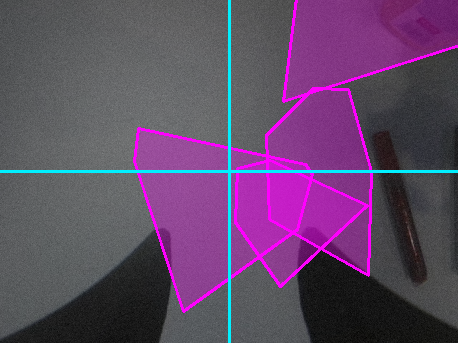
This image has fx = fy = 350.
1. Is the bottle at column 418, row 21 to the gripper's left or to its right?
right
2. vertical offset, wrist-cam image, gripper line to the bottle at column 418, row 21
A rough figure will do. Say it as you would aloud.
up seven centimetres
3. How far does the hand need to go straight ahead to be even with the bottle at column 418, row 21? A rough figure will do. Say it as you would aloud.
seventeen centimetres
